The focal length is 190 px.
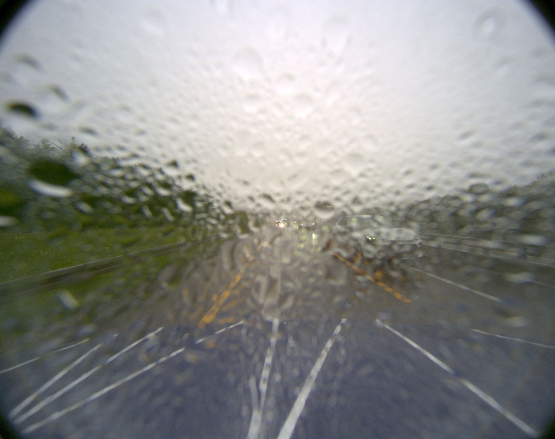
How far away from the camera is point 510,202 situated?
3136cm

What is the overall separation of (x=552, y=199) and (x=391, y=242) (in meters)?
39.2

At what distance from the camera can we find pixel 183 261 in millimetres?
7589

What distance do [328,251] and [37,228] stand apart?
1222 inches

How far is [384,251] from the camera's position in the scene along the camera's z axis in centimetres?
629

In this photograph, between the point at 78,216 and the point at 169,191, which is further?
the point at 169,191

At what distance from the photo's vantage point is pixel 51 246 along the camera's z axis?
10.5m

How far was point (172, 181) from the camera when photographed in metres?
40.9

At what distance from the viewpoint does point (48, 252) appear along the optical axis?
945 centimetres

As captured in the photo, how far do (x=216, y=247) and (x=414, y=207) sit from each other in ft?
192

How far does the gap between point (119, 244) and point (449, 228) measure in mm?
22811

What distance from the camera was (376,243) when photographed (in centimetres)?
632

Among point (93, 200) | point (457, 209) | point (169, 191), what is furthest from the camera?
point (457, 209)

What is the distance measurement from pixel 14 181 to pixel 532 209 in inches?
2673

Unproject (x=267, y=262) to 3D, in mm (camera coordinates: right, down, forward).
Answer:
(-410, 1541, 7350)

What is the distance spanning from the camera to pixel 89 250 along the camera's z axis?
1007 centimetres

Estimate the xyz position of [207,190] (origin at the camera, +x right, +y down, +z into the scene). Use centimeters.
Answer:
(-1935, -840, 5314)

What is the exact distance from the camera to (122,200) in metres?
31.1

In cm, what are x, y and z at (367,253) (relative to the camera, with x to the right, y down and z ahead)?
(294, 106, 644)

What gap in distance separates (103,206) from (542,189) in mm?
63085

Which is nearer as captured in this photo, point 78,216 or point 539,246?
point 539,246

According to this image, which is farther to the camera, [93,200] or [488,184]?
[488,184]

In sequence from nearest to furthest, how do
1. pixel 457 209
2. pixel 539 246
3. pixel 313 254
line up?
pixel 313 254 < pixel 539 246 < pixel 457 209
